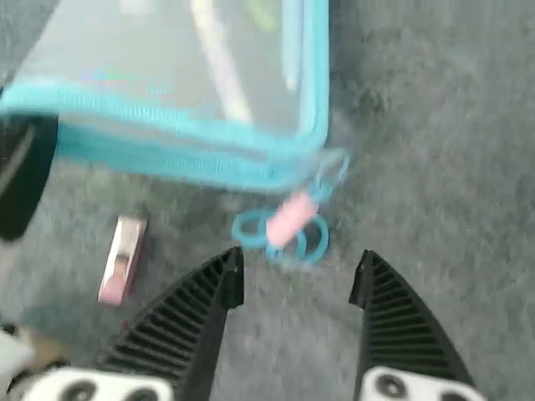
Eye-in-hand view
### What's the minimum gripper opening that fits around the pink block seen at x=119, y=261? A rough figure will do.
2 centimeters

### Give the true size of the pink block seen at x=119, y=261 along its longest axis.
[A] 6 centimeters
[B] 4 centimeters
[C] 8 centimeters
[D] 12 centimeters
A

